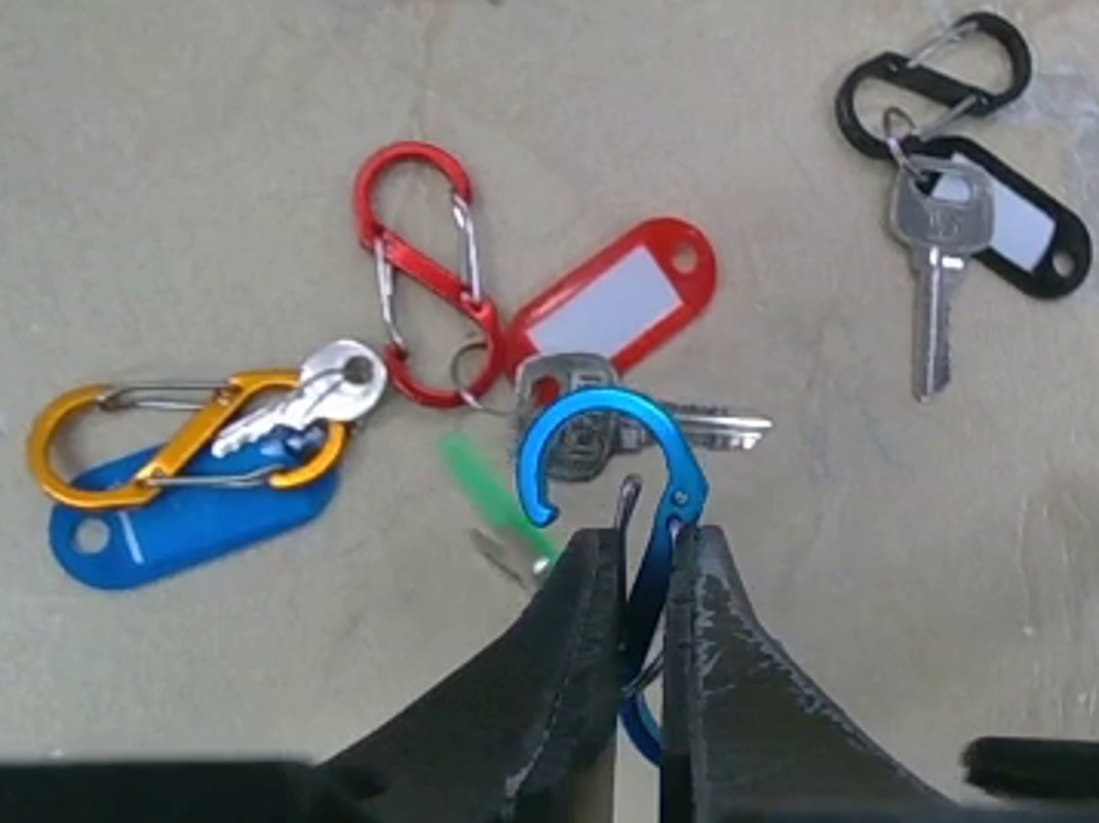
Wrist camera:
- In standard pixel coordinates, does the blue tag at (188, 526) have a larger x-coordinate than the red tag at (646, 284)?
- No.
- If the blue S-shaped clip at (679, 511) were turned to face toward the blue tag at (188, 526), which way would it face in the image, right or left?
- Left.
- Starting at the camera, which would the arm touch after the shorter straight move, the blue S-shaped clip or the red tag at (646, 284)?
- The blue S-shaped clip.
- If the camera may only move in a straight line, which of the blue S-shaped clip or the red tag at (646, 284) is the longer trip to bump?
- The red tag.
